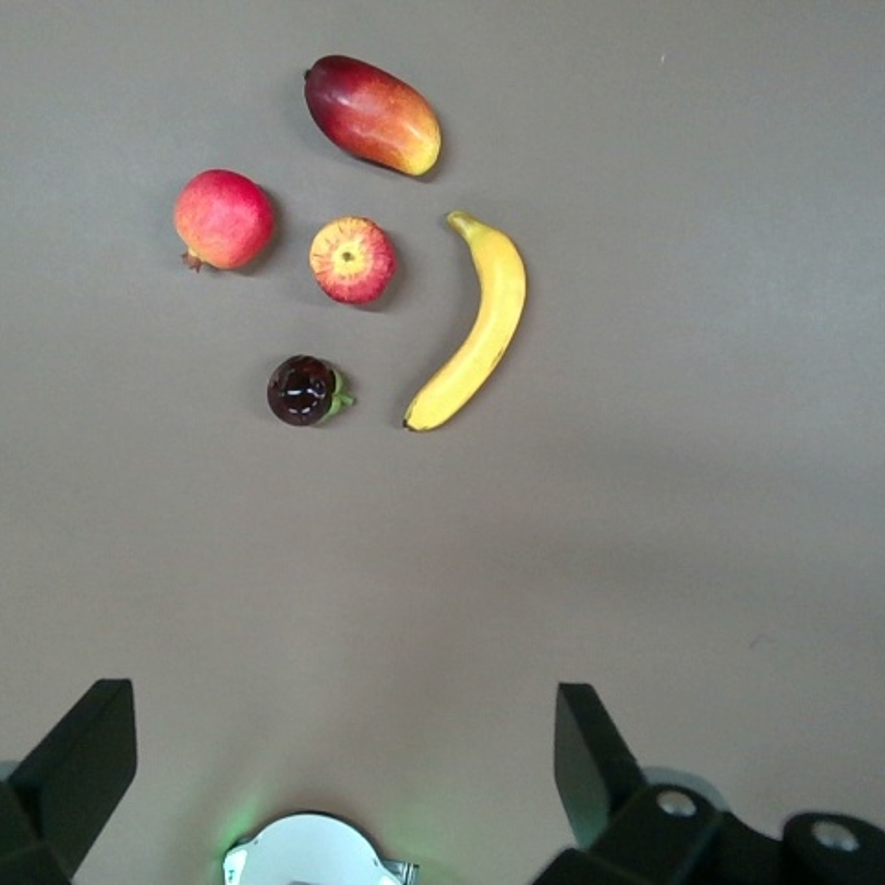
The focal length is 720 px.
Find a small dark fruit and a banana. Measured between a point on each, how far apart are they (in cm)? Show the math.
Small dark fruit: at (306, 395), depth ≈ 60.9 cm
Banana: at (447, 391), depth ≈ 60.8 cm
Gap across the image ≈ 11.9 cm
Depth gap = 60.9 - 60.8 = 0.1 cm
Total distance = √(gap across the image² + depth gap²) = √(11.9² + 0.1²) = 11.9 cm
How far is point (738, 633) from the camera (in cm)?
67.4
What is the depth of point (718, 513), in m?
0.653
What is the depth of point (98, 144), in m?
0.628
